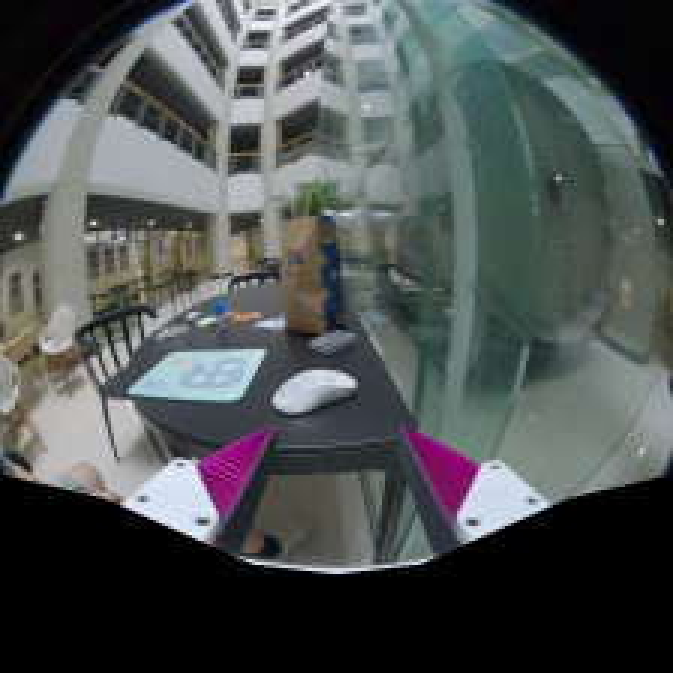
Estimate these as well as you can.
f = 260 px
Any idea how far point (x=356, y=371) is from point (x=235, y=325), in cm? 48.8 centimeters
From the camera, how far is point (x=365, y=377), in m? 0.451 meters
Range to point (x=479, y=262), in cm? 22.5 centimeters
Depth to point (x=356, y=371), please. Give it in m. 0.477 meters
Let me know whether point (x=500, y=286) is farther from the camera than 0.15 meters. yes
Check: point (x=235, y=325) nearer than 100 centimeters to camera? yes
